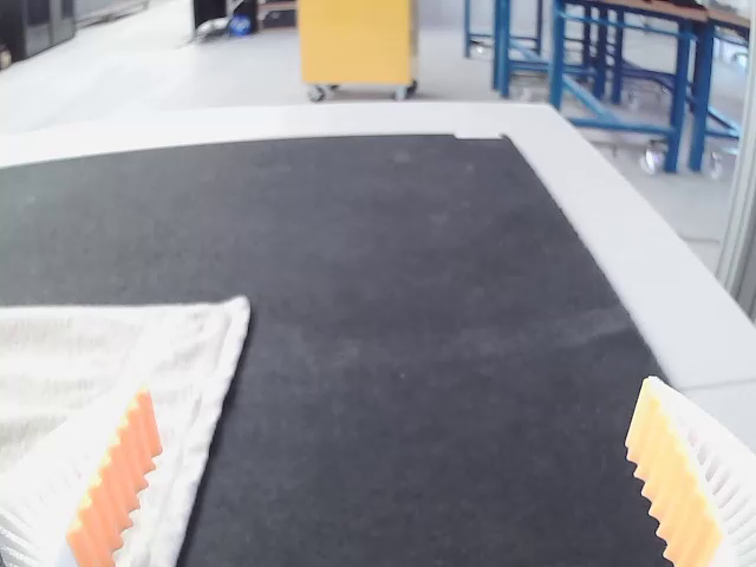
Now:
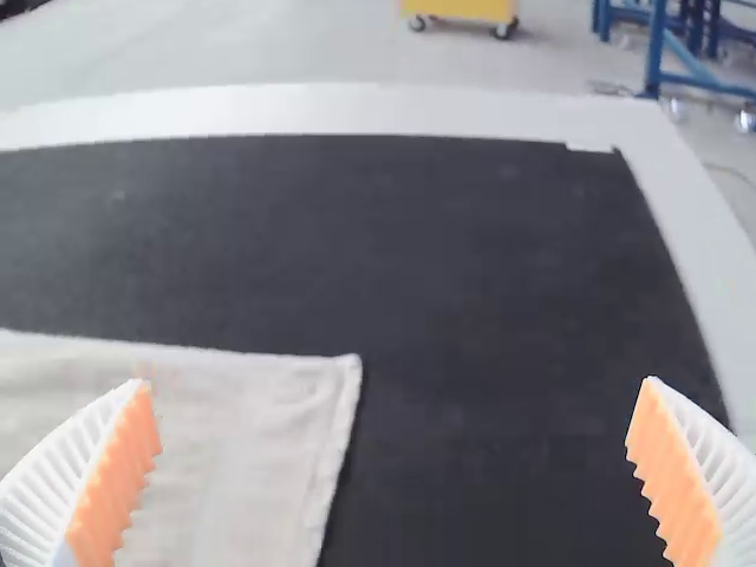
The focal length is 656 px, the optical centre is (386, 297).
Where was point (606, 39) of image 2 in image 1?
[506, 95]
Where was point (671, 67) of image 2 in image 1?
[573, 113]
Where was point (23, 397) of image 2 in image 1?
out of view
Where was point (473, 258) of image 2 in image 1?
[361, 222]
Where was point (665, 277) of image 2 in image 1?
[560, 227]
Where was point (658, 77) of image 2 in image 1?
hidden
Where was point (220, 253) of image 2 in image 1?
[118, 234]
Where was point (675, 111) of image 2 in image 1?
hidden
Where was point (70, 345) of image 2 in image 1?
out of view
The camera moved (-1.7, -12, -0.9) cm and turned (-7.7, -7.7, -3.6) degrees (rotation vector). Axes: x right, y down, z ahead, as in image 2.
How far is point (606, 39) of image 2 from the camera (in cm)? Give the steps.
Same point in image 1: (506, 95)
Lens distortion: too large to triangulate
Depth ≈ 389.5 cm
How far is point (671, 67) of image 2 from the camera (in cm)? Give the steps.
Same point in image 1: (573, 113)
Lens distortion: too large to triangulate
Depth ≈ 336.1 cm
